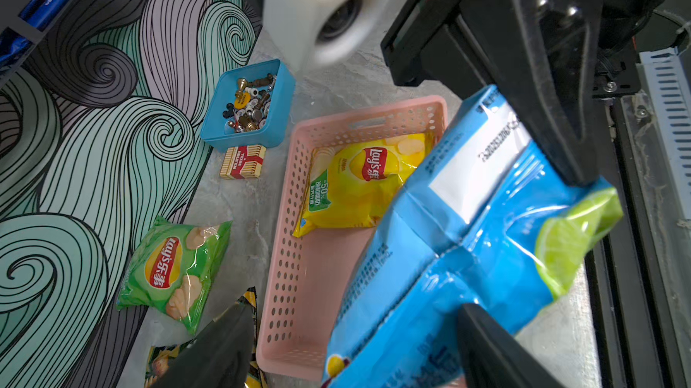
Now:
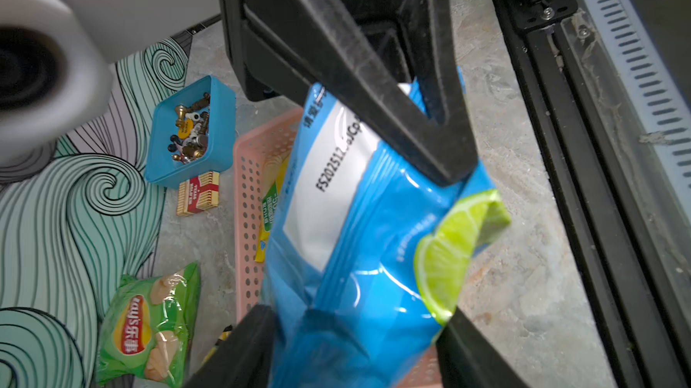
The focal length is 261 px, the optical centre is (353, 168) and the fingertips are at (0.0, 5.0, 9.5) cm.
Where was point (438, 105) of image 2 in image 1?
[576, 127]
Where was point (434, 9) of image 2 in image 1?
[587, 57]
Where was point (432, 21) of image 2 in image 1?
[583, 66]
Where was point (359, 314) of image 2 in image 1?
[493, 265]
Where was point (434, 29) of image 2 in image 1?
[584, 72]
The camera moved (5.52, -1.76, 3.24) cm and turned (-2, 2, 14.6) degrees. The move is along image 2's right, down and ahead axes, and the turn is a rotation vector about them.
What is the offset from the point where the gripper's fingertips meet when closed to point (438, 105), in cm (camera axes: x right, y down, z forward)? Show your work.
Same point in image 1: (576, 127)
Lens distortion: small
Corrected for the turn = (576, 127) rotated by (2, -2, -14.6) degrees = (545, 66)
Parallax in x = 545 - 438 = 107 px
Pixels from centre = 545 - 353 = 192 px
Depth = (focal length · move right - pixels from centre · move ahead) / parallax = (261 · 5.52 - 192 · 3.24) / 107 = (1440.72 - 622.08) / 107 = 818.64 / 107 = 7.7 cm
Right of the camera = (x - centre x) · depth / focal length = (438 - 353) · 7.7 / 261 = 2.5 cm
Down from the camera = (y - centre y) · depth / focal length = (105 - 168) · 7.7 / 261 = -1.9 cm
Offset = (right, down, depth) - fingertips = (2.5, -1.9, 7.7) - (0.0, 5.0, 9.5) = (2.5, -6.9, -1.8) cm
Between the fingers? no
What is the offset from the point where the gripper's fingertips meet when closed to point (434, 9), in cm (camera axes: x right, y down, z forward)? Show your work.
Same point in image 1: (587, 57)
Lens distortion: small
Corrected for the turn = (587, 57) rotated by (2, -2, -14.6) degrees = (540, -5)
Parallax in x = 540 - 434 = 106 px
Pixels from centre = 540 - 353 = 187 px
Depth = (focal length · move right - pixels from centre · move ahead) / parallax = (261 · 5.52 - 187 · 3.24) / 106 = (1440.72 - 605.88) / 106 = 834.84 / 106 = 7.9 cm
Right of the camera ≈ 2.4 cm
Down from the camera ≈ -4.5 cm
Offset = (right, down, depth) - fingertips = (2.4, -4.5, 7.9) - (0.0, 5.0, 9.5) = (2.4, -9.5, -1.6) cm
Between the fingers? no
